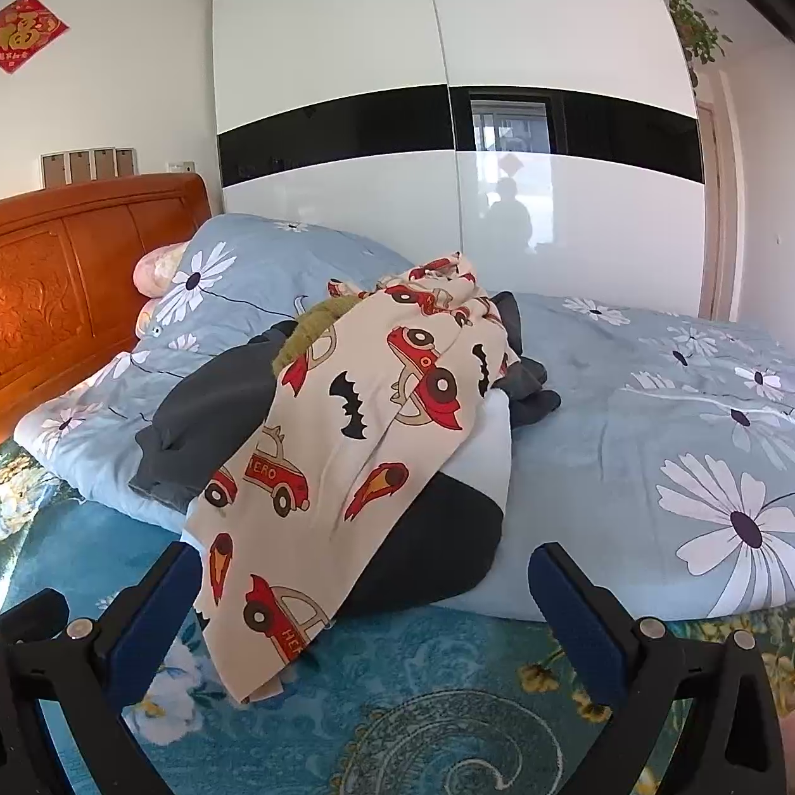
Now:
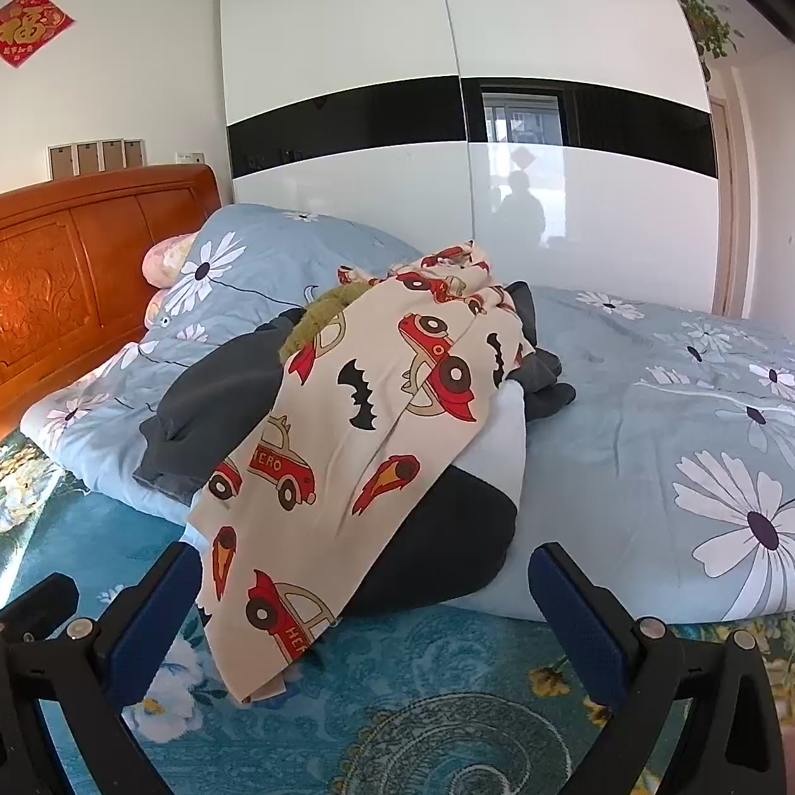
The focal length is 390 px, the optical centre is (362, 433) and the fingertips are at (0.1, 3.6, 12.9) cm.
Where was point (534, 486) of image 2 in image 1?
[520, 491]
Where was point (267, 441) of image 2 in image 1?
[262, 451]
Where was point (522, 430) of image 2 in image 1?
[508, 437]
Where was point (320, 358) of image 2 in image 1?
[313, 371]
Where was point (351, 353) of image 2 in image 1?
[342, 366]
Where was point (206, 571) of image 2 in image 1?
[205, 574]
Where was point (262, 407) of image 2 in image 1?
[256, 418]
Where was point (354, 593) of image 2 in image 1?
[347, 595]
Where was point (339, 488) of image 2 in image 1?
[332, 495]
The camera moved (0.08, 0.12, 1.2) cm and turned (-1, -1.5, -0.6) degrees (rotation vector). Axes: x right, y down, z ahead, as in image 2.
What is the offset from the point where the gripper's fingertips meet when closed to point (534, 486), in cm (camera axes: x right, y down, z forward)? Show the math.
Match in image 1: (520, 491)
Lens distortion: small
With the camera's turn undone = (520, 491) rotated by (1, 1.5, 0.6) degrees = (531, 486)
Disparity in x = 531 - 534 = -3 px, too small to triangulate
Depth by eye ≈ 32.4 cm
Right of the camera ≈ 15.4 cm
Down from the camera ≈ 4.8 cm
From the fingertips = (right, down, depth) - fingertips = (15.4, 4.8, 32.4) - (0.1, 3.6, 12.9) = (15.3, 1.2, 19.5) cm
If I closed now, would that point be between the fingertips? no
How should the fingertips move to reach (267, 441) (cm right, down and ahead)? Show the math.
Match in image 1: (262, 451)
Lens distortion: small
With the camera's turn undone = (262, 451) rotated by (1, 1.5, 0.6) degrees = (273, 443)
Disparity in x = 273 - 267 = 6 px, too small to triangulate
Depth by eye ≈ 28.0 cm
Right of the camera ≈ -7.0 cm
Down from the camera ≈ 0.6 cm
From the fingertips = (right, down, depth) - fingertips = (-7.0, 0.6, 28.0) - (0.1, 3.6, 12.9) = (-7.1, -3.0, 15.1) cm
If I closed now, would that point be between the fingertips? no
